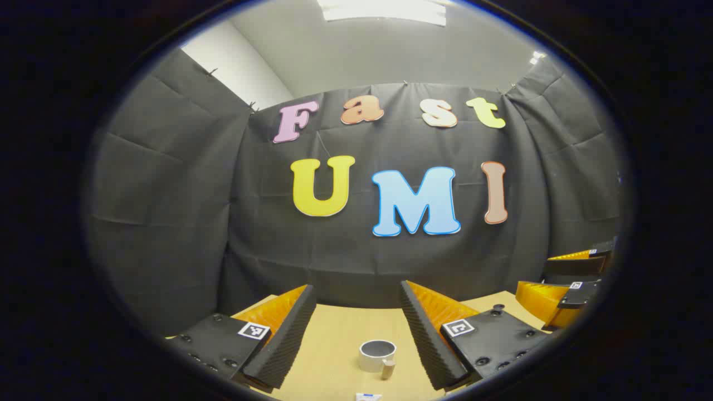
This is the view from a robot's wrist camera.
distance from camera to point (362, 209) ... 59.5 cm
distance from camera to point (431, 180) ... 55.4 cm
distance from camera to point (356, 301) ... 55.8 cm
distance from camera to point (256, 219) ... 64.0 cm
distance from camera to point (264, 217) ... 63.8 cm
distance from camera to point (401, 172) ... 57.4 cm
